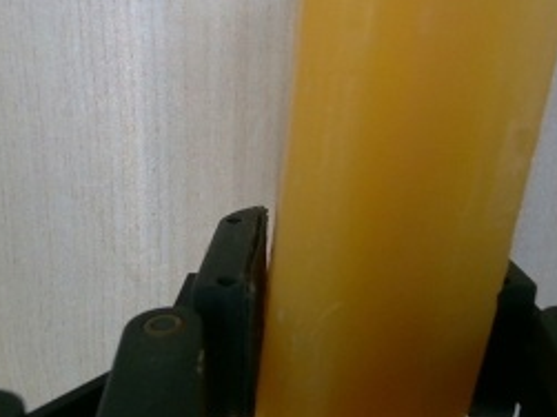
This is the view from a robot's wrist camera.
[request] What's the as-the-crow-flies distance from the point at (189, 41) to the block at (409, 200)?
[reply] 8.3 centimeters.
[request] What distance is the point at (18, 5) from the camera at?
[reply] 12.0 centimeters.
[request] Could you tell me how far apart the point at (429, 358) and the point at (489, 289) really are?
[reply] 1.3 centimeters.
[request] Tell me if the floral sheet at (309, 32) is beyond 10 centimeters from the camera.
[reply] Not visible.
